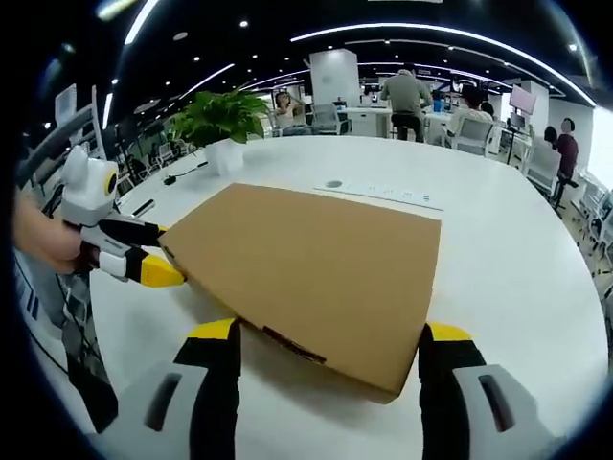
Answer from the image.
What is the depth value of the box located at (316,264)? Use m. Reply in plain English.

About 0.139 metres from the camera.

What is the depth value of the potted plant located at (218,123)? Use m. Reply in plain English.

About 0.511 metres from the camera.

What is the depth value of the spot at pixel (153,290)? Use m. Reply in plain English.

About 0.242 metres from the camera.

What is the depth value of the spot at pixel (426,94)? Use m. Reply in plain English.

About 1.796 metres from the camera.

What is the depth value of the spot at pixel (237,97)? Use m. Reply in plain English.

About 0.521 metres from the camera.

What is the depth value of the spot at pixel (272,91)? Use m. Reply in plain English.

About 5.416 metres from the camera.

